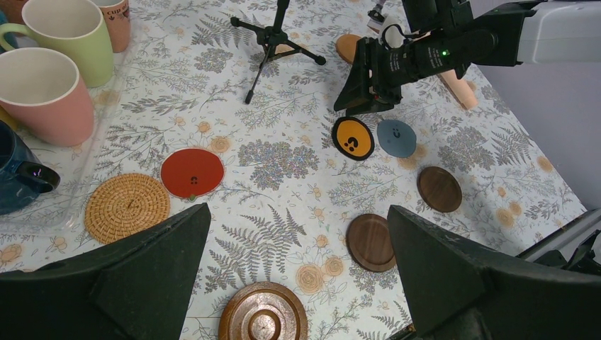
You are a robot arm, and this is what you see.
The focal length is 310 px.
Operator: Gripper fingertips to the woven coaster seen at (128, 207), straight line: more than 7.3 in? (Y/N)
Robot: Y
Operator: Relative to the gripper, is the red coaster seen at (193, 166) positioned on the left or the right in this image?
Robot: left
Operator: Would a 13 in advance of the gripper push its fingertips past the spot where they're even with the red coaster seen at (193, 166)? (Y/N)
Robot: Y
